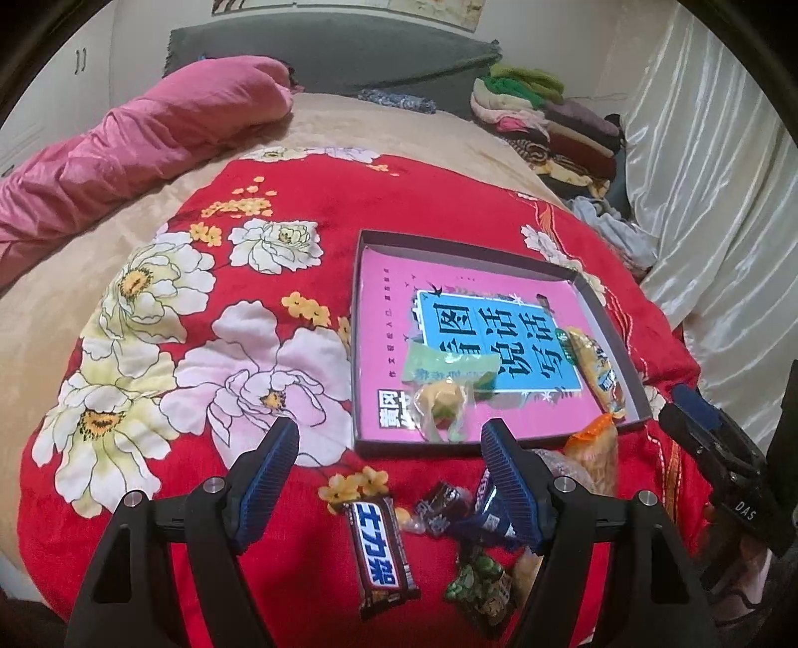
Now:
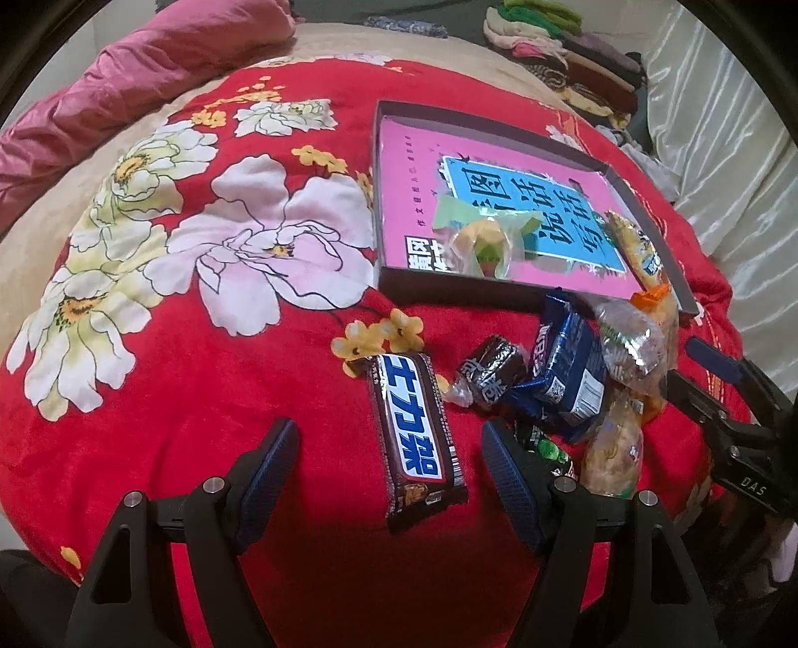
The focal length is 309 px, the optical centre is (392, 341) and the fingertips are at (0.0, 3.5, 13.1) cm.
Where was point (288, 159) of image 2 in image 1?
[278, 308]
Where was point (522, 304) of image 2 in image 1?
[470, 453]
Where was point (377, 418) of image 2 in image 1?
[352, 546]
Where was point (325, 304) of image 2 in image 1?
[313, 463]
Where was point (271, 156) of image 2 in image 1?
[263, 303]
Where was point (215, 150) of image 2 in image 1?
[213, 278]
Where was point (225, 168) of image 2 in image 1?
[223, 310]
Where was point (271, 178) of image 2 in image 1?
[263, 326]
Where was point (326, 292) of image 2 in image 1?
[313, 452]
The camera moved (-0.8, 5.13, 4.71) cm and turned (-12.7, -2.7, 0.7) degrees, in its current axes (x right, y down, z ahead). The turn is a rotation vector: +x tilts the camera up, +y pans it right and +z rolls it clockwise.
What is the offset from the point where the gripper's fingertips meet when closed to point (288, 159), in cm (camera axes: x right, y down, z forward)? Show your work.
Match in image 1: (278, 308)
Lens distortion: too large to triangulate
Depth by eye ≈ 17.9 cm
Right of the camera ≈ -7.3 cm
Down from the camera ≈ -12.7 cm
From the fingertips = (right, down, depth) − fingertips = (-7.3, -12.7, 17.9) − (0.0, 3.5, 13.1) = (-7.3, -16.2, 4.8) cm
Would the fingertips close on that exact spot? no
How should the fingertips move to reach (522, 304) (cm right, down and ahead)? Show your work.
Match in image 1: (470, 453)
Lens distortion: too large to triangulate
Depth by eye ≈ 15.8 cm
Right of the camera ≈ 7.1 cm
Down from the camera ≈ -2.0 cm
From the fingertips = (right, down, depth) − fingertips = (7.1, -2.0, 15.8) − (0.0, 3.5, 13.1) = (7.1, -5.5, 2.7) cm
Would the fingertips close on that exact spot? no
